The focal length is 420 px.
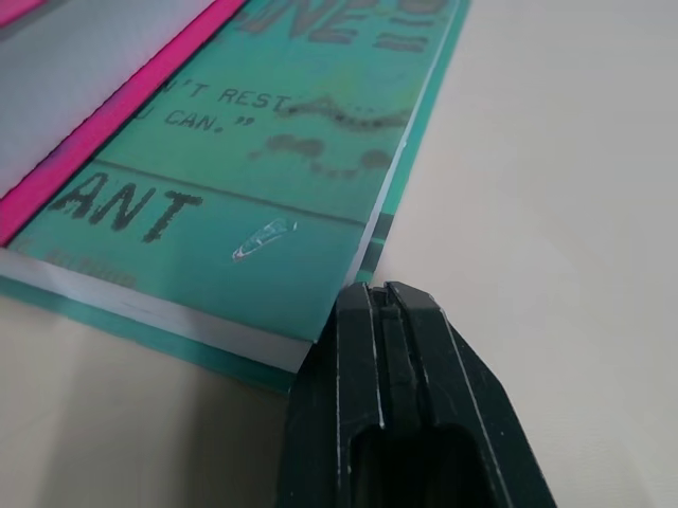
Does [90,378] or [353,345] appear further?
[90,378]

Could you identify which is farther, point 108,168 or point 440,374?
point 108,168

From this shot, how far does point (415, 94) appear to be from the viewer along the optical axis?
11.2cm

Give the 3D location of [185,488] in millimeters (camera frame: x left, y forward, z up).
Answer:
(29, 81, -46)

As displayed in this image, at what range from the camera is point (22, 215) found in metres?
0.08

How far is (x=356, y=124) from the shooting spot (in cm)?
10.4

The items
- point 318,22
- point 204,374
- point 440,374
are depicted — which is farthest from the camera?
point 318,22

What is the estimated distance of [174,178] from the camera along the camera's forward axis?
0.310 ft

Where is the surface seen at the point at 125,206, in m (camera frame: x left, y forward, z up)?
(0.044, 0.088, 0.010)

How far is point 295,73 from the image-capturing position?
0.12 metres

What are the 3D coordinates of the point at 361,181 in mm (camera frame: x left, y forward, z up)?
(-6, 92, 16)

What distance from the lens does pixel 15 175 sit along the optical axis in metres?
0.09

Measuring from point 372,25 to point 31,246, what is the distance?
4.51 inches

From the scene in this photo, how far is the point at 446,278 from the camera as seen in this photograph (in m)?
0.11

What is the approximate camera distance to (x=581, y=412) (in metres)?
0.09

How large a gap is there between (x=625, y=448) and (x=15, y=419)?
0.428ft

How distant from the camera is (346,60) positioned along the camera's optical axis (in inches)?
4.78

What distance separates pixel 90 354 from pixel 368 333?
6.8cm

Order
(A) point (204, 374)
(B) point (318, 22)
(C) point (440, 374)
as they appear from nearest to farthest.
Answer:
1. (C) point (440, 374)
2. (A) point (204, 374)
3. (B) point (318, 22)

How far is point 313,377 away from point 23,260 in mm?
66

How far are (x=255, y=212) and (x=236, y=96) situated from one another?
0.04 metres

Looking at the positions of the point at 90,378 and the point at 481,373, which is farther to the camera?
the point at 90,378

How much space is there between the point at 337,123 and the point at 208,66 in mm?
48
